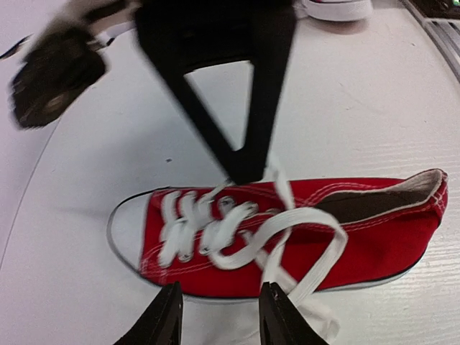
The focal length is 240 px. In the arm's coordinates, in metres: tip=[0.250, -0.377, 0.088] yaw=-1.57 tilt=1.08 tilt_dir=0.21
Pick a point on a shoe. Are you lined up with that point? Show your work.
Shoe: at (325, 10)
Going straight down, the gripper lands at: (256, 298)
Error right in the picture ≈ 0.132 m
Error up in the picture ≈ 0.317 m
Picture right, in the arm's axes = (cos(yaw), sin(yaw)) = (cos(-1.57), sin(-1.57)) = (0.001, -1.000)
Picture up, in the arm's axes = (-sin(yaw), cos(yaw)) = (1.000, 0.001)
Move = error right * picture right + error up * picture up = 0.132 * (0.001, -1.000) + 0.317 * (1.000, 0.001) = (0.317, -0.132) m
Goal = tip + move = (0.250, -0.377) + (0.317, -0.132) = (0.567, -0.509) m
Length of the move = sqrt(0.317^2 + (-0.132)^2) = 0.343 m
Lined up (within 0.02 m)? 0.343 >= 0.02, so no
